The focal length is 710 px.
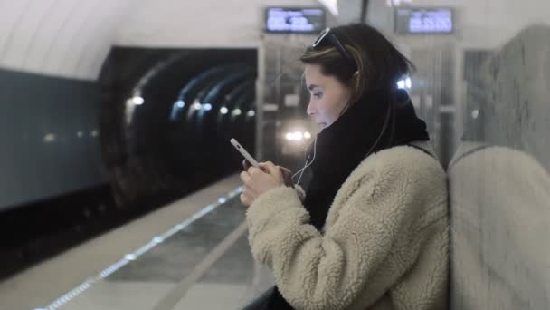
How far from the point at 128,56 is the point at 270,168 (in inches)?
569

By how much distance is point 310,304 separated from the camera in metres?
1.48

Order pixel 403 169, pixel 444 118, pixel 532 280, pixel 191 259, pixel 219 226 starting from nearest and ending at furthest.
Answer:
pixel 532 280
pixel 403 169
pixel 444 118
pixel 191 259
pixel 219 226

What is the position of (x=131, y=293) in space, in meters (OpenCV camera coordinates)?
(-1.10, 1.06, 5.50)

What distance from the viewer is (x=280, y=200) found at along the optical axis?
1.65 m

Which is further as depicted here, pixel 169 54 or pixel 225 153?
pixel 225 153

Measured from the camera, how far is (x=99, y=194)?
16.3 meters

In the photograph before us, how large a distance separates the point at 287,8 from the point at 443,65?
1084 cm

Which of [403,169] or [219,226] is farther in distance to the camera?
[219,226]

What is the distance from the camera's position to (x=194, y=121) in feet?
82.0

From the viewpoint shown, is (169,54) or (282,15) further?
(169,54)

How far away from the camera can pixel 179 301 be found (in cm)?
521

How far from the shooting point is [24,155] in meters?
11.6

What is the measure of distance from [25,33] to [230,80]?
15.3 metres

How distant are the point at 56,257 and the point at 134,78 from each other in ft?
35.1

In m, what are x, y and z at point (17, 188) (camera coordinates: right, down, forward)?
(-4.04, 0.53, 11.20)

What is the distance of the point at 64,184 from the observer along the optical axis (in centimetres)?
1375

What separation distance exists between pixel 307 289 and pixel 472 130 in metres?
0.48

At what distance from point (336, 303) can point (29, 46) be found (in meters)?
10.6

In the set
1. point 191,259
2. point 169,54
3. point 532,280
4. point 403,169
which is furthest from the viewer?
point 169,54

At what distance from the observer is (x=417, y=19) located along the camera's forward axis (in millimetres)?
5145

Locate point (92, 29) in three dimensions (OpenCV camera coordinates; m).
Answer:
(-3.38, -2.32, 13.23)

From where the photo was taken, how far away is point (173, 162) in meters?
23.0
